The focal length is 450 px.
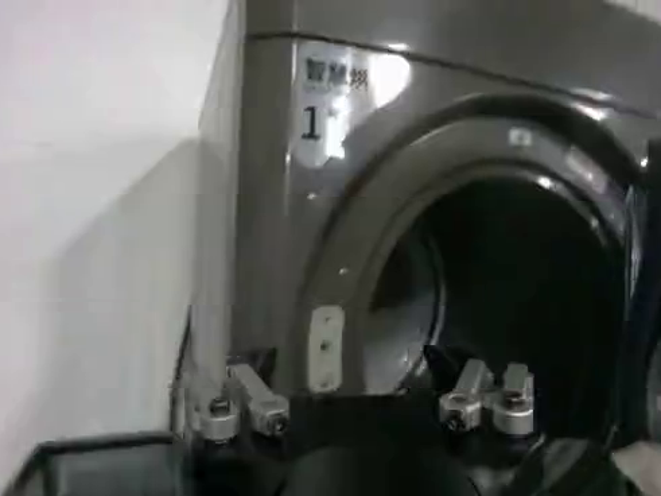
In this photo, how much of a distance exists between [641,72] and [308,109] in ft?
1.614

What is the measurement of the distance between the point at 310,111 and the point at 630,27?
486mm

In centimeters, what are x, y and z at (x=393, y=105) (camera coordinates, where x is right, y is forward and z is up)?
(7.2, 50.4, 16.1)

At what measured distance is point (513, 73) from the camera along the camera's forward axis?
1.794ft

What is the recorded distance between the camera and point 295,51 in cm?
46.5

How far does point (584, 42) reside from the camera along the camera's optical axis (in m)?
0.584

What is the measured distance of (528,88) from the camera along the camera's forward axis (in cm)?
55.4

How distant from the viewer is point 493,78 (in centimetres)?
53.9

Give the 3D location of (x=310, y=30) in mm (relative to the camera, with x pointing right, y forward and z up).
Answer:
(-21, 465, 229)

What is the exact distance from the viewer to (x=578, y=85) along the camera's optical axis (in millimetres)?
579

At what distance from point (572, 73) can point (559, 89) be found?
0.034 m

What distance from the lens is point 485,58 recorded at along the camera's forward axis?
532mm

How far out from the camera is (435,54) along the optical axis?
0.511 metres

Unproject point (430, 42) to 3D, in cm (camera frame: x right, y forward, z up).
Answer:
(11.5, 50.9, 23.6)

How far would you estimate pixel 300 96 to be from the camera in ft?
1.544
